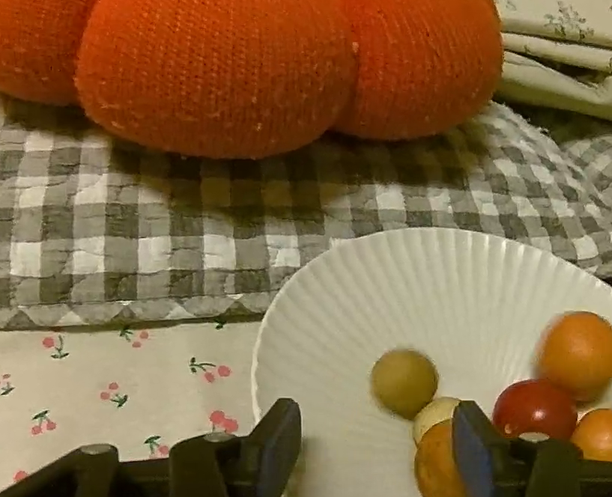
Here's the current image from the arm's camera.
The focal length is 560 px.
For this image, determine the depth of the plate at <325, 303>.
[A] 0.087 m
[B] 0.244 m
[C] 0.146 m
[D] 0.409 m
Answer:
B
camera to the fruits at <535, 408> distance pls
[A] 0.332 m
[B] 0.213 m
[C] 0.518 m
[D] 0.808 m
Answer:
B
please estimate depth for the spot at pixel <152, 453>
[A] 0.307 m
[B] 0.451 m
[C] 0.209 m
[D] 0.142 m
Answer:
C
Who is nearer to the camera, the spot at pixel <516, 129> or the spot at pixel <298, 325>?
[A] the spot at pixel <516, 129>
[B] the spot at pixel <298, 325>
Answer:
B
